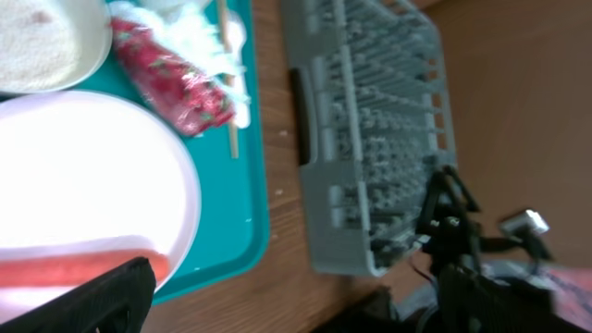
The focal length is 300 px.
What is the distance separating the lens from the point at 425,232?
0.366m

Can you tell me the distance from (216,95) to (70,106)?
120 millimetres

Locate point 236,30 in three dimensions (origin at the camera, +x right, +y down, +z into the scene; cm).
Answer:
(-7.7, -17.6, 38.3)

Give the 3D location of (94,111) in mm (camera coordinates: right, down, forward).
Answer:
(-176, -49, 260)

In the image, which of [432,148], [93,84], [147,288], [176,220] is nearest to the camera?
[147,288]

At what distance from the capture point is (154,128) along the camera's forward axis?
11.57 inches

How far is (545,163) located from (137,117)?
91.0 cm

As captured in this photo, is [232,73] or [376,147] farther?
[376,147]

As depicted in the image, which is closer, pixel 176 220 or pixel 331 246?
pixel 176 220

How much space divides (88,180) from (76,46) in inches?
4.38

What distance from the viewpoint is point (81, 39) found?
0.794 feet

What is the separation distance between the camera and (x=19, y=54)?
0.228 meters

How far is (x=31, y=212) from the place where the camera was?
225 mm

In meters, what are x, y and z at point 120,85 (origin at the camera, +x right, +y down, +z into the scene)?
(-0.167, -0.078, 0.283)

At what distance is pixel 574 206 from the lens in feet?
2.357

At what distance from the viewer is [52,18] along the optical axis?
23.8 centimetres

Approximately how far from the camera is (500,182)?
2.671ft

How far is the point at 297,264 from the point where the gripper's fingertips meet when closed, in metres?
0.364

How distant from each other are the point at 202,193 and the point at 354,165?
20.3cm

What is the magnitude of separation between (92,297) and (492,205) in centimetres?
96.6

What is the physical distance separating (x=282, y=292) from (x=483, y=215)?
0.699 metres

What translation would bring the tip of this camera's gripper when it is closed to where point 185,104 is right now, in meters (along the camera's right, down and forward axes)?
(-0.100, -0.091, 0.176)

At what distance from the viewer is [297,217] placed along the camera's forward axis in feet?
1.488

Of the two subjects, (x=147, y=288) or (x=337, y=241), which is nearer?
(x=147, y=288)

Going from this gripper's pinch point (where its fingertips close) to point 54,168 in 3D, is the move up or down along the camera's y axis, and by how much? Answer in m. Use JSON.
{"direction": "up", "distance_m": 0.033}

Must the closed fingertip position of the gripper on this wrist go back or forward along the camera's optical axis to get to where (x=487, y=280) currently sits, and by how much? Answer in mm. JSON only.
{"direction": "back", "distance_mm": 17}

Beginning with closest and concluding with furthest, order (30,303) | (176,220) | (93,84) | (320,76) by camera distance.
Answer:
1. (30,303)
2. (93,84)
3. (176,220)
4. (320,76)
